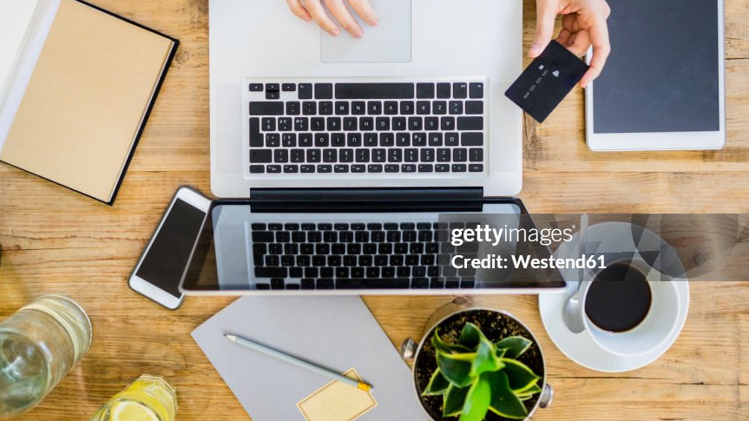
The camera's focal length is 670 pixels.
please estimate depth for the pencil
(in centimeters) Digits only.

77.0

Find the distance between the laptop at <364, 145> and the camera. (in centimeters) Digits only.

76.5

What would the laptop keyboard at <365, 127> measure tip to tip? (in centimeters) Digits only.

26.8

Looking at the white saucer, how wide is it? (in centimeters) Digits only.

16.6

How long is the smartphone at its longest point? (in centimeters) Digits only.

13.9

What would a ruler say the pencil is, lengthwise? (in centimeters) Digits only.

18.2

